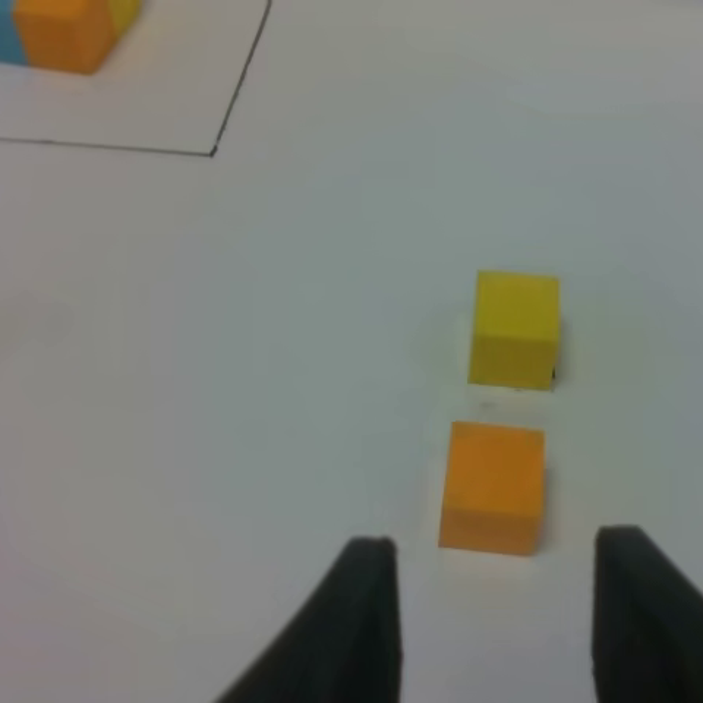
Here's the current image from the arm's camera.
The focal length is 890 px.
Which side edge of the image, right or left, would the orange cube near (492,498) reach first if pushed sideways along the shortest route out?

right

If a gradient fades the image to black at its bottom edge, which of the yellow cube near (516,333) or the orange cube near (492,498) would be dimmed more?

the orange cube

